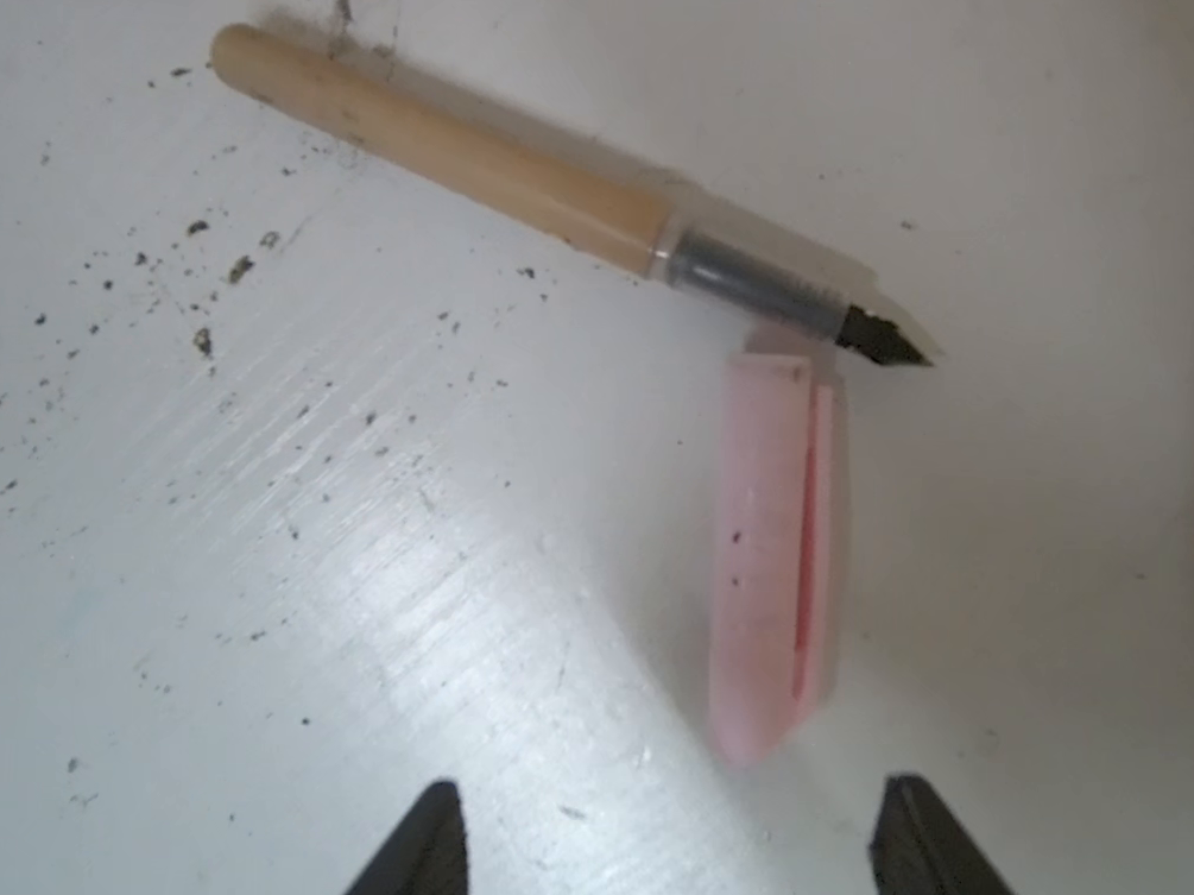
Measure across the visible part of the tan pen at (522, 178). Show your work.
Real size: about 12.2 cm
Edges: (215, 40), (927, 360)
Apparent size = sqrt((927 - 215)^2 + (360 - 40)^2) = 781 px
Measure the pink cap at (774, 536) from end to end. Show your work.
Real size: about 6.1 cm
Edges: (762, 756), (784, 355)
Apparent size = sqrt((784 - 762)^2 + (756 - 355)^2) = 402 px
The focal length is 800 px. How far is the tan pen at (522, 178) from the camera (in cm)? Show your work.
Depth = focal length * real size / apparent size = 800 * 12.2 / 781 = 12.5 cm
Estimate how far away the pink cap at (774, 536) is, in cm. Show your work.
Depth = focal length * real size / apparent size = 800 * 6.1 / 402 = 12.1 cm
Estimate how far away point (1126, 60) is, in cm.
12.0
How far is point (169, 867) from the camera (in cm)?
14.2
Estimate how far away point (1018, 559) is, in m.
0.124
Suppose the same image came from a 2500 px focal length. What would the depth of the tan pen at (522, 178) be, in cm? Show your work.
Depth = focal length * real size / apparent size = 2500 * 12.2 / 781 = 39.1 cm
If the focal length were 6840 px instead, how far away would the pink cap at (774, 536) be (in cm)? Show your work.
Depth = focal length * real size / apparent size = 6840 * 6.1 / 402 = 103.8 cm
